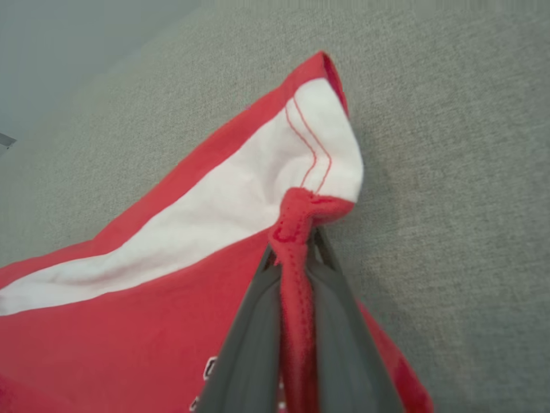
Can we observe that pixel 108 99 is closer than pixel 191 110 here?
No

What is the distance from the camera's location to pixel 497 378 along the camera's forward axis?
0.268 feet

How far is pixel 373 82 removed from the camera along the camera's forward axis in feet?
0.434

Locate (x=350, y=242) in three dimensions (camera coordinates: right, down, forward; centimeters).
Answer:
(3.1, 1.5, 11.5)

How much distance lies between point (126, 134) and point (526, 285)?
10.39 inches

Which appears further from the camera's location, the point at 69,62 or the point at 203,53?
the point at 69,62

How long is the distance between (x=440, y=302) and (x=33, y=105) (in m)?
1.034

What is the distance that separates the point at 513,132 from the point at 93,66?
2.678 ft

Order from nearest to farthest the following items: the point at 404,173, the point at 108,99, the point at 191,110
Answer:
the point at 404,173
the point at 191,110
the point at 108,99

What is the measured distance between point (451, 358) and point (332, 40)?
0.159 metres

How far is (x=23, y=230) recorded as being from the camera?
0.936ft

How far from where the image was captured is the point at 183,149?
186 mm

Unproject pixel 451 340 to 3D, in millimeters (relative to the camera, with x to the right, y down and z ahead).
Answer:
(58, 44, 90)

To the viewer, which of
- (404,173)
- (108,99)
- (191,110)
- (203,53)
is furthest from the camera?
(108,99)

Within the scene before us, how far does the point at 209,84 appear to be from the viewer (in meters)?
0.198

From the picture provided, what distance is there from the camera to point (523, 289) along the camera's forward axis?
0.084 metres

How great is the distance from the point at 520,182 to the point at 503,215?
0.013 meters

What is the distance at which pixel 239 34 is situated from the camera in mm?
205

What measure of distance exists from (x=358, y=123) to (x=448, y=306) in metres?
0.084

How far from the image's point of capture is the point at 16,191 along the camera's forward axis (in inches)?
13.28

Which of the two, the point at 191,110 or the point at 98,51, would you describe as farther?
the point at 98,51

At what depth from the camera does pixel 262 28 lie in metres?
0.192

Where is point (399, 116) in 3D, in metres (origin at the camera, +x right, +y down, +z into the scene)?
(0.055, -0.039, 0.120)
